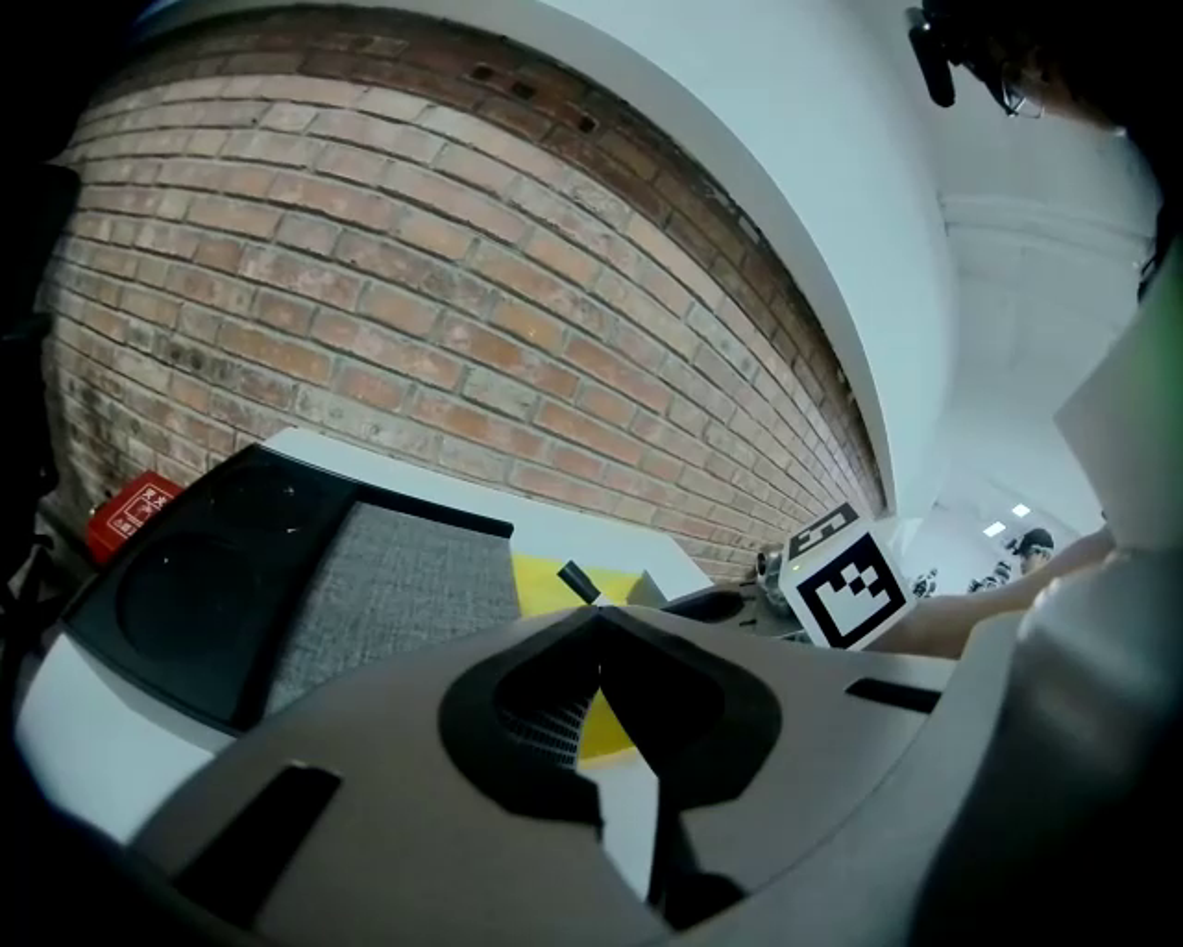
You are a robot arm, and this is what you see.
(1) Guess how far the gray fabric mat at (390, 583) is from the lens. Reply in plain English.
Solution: It's about 6.0 inches away.
